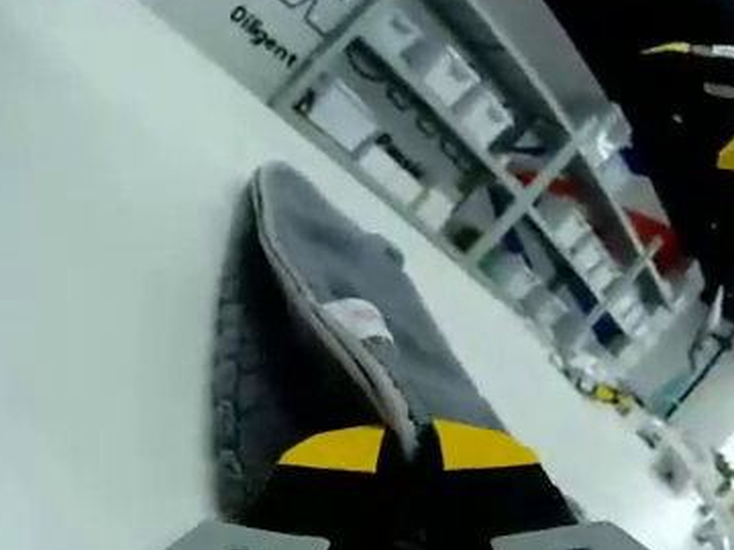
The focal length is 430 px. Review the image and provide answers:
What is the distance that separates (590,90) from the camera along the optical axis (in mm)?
3147

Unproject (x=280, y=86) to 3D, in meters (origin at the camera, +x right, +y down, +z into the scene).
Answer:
(-0.566, -1.175, 2.515)

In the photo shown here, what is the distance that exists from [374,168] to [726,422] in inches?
211.80

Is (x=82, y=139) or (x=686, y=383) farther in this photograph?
(x=686, y=383)

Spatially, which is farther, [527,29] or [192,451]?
[527,29]

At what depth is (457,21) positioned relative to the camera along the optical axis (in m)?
2.34

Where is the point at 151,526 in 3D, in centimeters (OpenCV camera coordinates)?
(-5.4, 6.3, 8.5)

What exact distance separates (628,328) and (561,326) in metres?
0.88

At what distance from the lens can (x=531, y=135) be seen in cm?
306.7

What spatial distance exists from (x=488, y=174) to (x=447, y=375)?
10.241 ft

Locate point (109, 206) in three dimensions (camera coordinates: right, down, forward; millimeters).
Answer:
(-123, -29, 178)

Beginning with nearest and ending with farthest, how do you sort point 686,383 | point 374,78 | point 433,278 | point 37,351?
point 37,351 < point 433,278 < point 686,383 < point 374,78

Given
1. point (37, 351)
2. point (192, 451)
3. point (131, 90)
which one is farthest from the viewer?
point (131, 90)

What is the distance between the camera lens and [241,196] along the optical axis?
34.0 centimetres

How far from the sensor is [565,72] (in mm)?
2992

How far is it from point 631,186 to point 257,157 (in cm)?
432.6

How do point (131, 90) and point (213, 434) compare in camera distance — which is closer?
point (213, 434)

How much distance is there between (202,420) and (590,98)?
395.9 centimetres

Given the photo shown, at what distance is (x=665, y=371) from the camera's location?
4.58 meters

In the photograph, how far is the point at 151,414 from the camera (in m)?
0.12

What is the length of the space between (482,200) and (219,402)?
332.3 centimetres

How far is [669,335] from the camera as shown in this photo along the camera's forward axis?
477.5 cm

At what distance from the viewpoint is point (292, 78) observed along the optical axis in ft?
8.23
